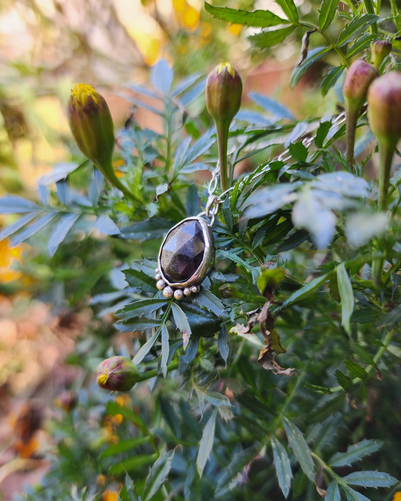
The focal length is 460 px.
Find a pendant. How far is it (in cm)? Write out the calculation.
Position in the image: (185, 257)
Endpoints: (169, 298), (208, 214)
Apparent span = √((208 − 169)² + (298 − 214)²) = 93 px
Actual span ≈ 2.1 cm
Distance from the camera = focal length × actual span ÷ apparent span = 460 × 2.1 ÷ 93 = 10.4 cm
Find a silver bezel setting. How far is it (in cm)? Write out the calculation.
Position in the image: (205, 260)
Endpoints: (179, 288), (207, 222)
Apparent span = √((207 − 179)² + (288 − 222)²) = 72 px
Actual span ≈ 1.6 cm
Distance from the camera = focal length × actual span ÷ apparent span = 460 × 1.6 ÷ 72 = 10.2 cm
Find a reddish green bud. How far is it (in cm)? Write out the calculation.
Position in the image: (223, 108)
Endpoints: (223, 190), (224, 62)
Apparent span = √((224 − 223)² + (190 − 62)²) = 128 px
Actual span ≈ 2.8 cm
Distance from the camera = focal length × actual span ÷ apparent span = 460 × 2.8 ÷ 128 = 10.1 cm
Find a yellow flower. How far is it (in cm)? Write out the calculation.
Position in the image: (94, 129)
Endpoints: (77, 83), (128, 196)
Apparent span = √((128 − 77)² + (196 − 83)²) = 124 px
Actual span ≈ 2.8 cm
Distance from the camera = focal length × actual span ÷ apparent span = 460 × 2.8 ÷ 124 = 10.4 cm
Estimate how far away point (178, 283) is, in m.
0.103
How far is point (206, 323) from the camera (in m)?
0.100
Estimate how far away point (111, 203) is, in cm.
13.2
